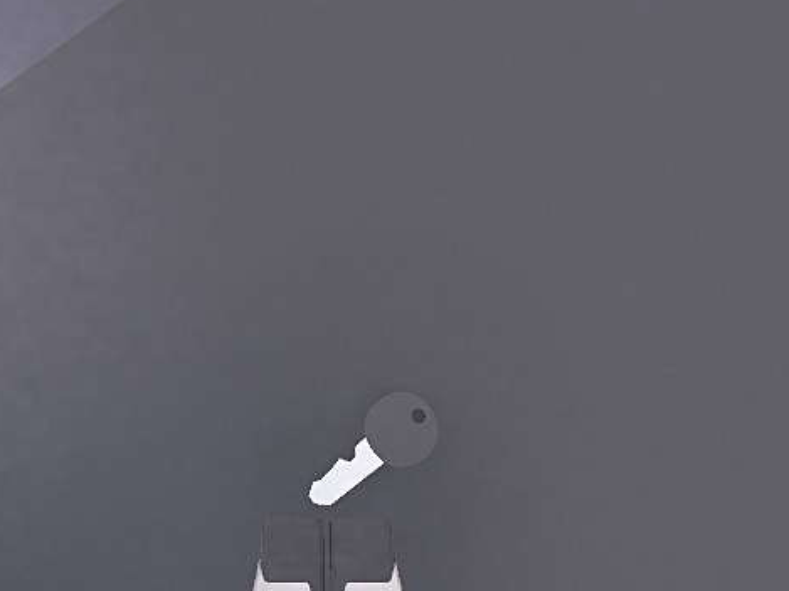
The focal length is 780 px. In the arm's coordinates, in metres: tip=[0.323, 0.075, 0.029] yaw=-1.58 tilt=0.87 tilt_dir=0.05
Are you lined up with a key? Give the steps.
Key: at (382, 445)
Spot straight below the gripper: (354, 459)
Offset right in the picture: about 0.008 m
Offset up in the picture: about 0.004 m
Picture right, in the arm's axes = (cos(yaw), sin(yaw)) = (cos(-1.58), sin(-1.58)) = (-0.009, -1.000)
Picture up, in the arm's axes = (-sin(yaw), cos(yaw)) = (1.000, -0.009)
Move = offset right * picture right + offset up * picture up = 0.008 * (-0.009, -1.000) + 0.004 * (1.000, -0.009) = (0.004, -0.008) m
Goal = tip + move = (0.323, 0.075) + (0.004, -0.008) = (0.327, 0.067) m
Distance to move = sqrt(0.004^2 + (-0.008)^2) = 0.009 m
Lined up (within 0.02 m)? 0.009 < 0.02, so yes
